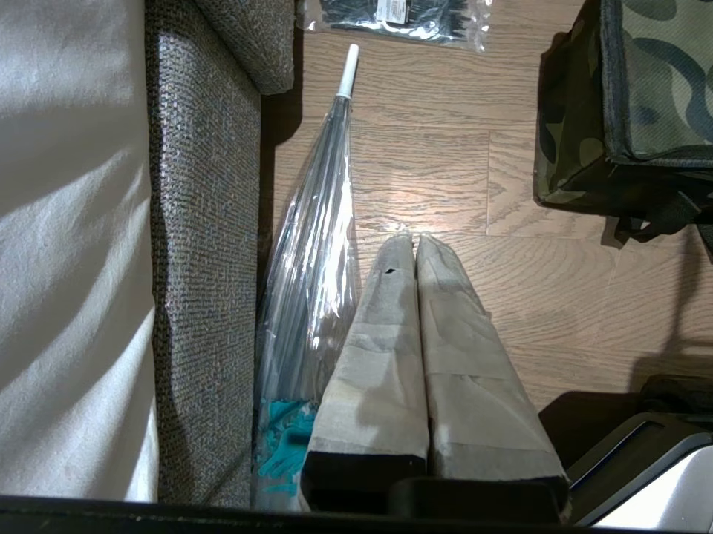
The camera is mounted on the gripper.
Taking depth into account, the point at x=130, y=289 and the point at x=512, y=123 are 0.51 m apart.
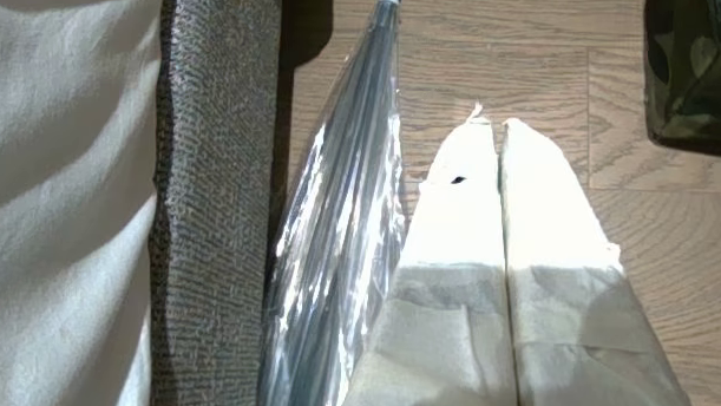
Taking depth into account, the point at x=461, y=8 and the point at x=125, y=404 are 0.51 m apart.
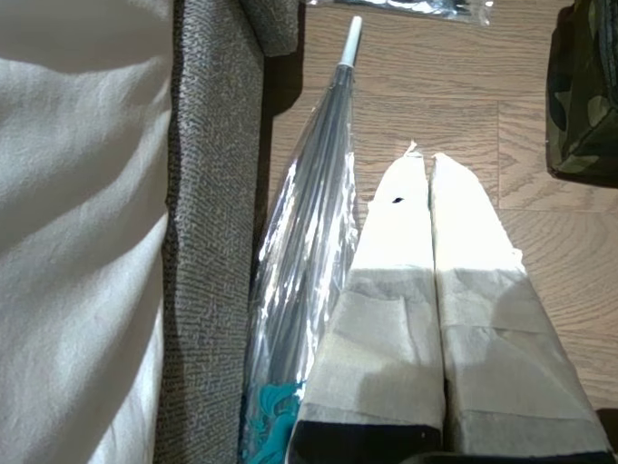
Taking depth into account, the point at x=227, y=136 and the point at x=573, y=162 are 0.38 m apart.
